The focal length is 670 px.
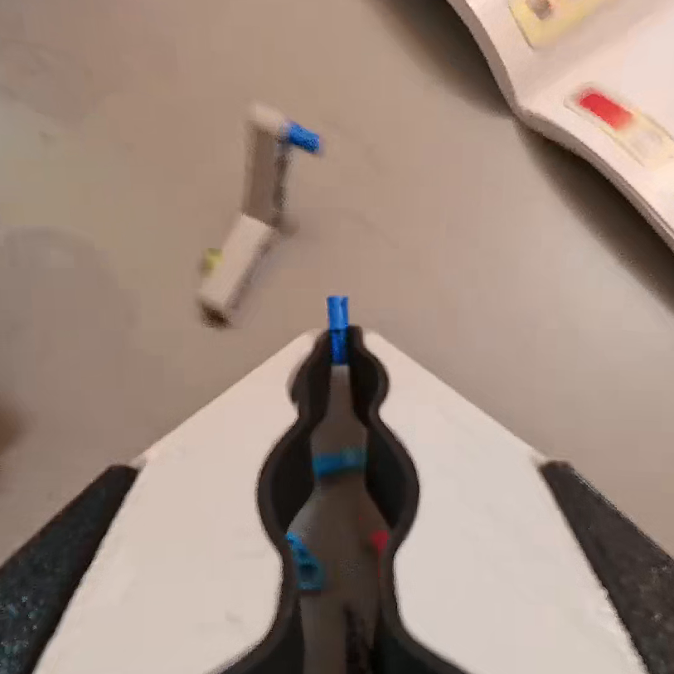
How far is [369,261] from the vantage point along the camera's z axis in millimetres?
175

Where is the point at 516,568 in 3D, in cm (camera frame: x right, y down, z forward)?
(2.1, 2.8, 7.6)

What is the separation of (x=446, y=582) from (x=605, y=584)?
0.060ft

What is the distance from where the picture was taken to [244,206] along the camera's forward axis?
0.172 metres

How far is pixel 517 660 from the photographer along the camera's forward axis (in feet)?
0.213

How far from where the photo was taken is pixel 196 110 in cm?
19.4

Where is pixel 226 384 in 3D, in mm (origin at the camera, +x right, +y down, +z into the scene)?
(-27, 13, 168)

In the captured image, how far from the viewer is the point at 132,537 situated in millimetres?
81

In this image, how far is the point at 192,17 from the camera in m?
0.203

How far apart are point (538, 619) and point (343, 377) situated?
0.327 ft

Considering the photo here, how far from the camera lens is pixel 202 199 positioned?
0.185 metres

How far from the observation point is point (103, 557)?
78mm

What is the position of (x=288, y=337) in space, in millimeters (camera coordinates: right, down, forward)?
(-12, 1, 170)

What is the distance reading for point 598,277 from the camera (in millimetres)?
167
